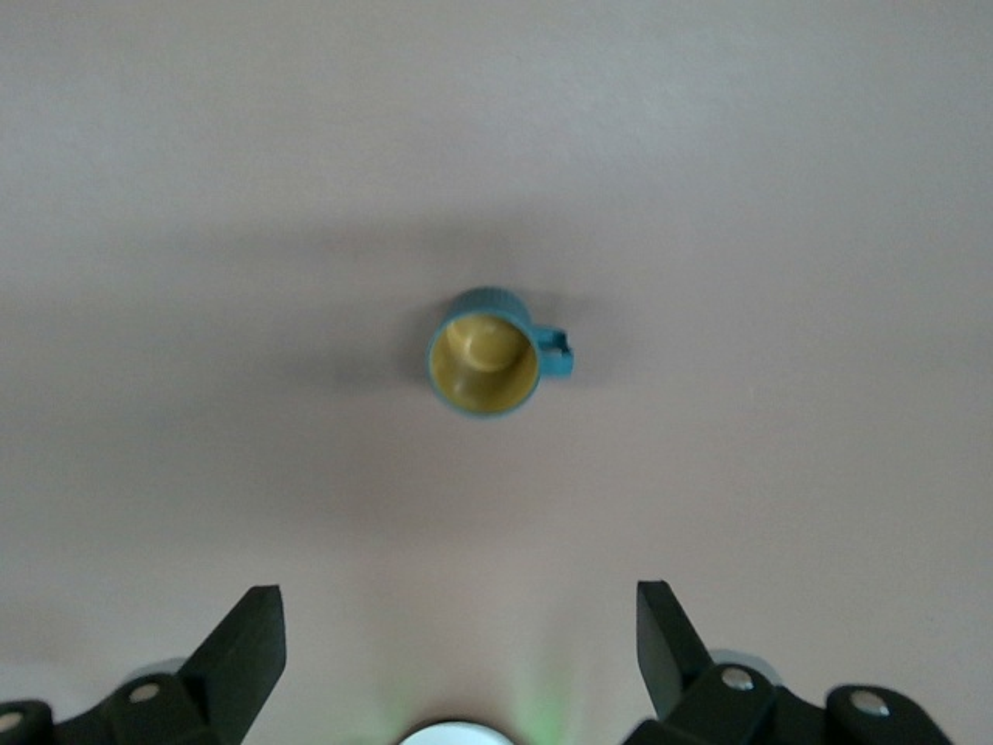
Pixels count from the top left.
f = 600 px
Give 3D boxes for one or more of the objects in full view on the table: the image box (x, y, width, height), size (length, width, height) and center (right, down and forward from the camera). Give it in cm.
blue mug: [427, 287, 147, 131]; [10.1, 9.8, 5.7]; [-0.3, -1.6, 49.6] cm

